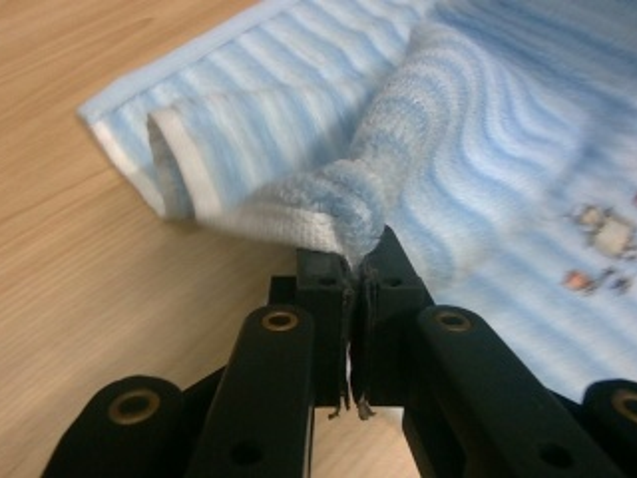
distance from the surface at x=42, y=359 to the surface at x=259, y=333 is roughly 14 centimetres
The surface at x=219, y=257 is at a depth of 19 centimetres.
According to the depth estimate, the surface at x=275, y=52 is 23 centimetres from the camera.
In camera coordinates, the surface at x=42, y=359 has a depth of 16 centimetres.
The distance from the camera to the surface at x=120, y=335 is 17 centimetres.
